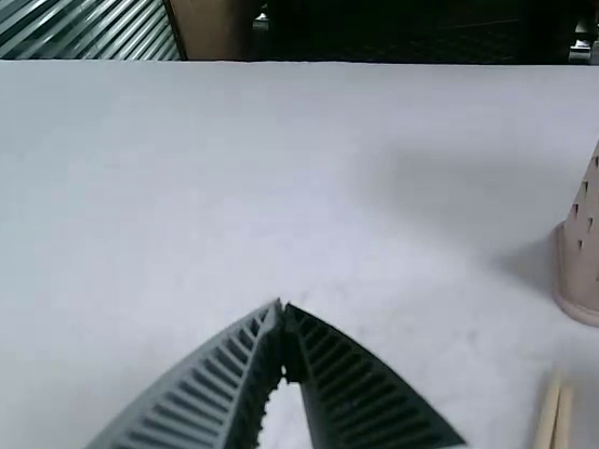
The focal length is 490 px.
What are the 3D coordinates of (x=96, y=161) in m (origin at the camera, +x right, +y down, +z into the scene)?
(-0.170, -0.053, 0.415)

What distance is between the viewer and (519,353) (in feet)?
0.796

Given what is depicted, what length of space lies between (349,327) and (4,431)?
18.6 cm

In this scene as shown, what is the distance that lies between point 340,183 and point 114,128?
0.744ft

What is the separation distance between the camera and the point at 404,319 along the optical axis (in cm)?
26.6

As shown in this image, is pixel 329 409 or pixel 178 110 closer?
pixel 329 409

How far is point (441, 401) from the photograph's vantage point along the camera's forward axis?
23.1cm

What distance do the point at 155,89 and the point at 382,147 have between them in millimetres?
248

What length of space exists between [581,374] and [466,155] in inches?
6.92

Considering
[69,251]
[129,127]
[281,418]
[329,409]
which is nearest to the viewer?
[329,409]

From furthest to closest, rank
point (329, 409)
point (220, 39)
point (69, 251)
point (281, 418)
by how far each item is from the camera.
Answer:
point (220, 39) → point (69, 251) → point (281, 418) → point (329, 409)

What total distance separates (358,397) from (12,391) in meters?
0.248

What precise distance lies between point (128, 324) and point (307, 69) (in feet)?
0.985

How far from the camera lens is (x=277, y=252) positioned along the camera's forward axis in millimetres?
313

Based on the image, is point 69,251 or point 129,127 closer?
point 69,251

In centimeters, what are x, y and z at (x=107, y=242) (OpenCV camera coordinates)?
(-13.3, 1.3, 34.2)

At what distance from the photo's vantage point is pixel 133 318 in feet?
0.959

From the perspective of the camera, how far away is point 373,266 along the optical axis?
0.295 metres

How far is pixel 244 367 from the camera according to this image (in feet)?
0.352

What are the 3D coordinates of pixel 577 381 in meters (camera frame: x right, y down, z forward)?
(0.130, 0.073, 0.226)

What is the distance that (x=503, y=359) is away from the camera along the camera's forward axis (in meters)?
0.242

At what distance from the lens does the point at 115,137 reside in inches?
17.19
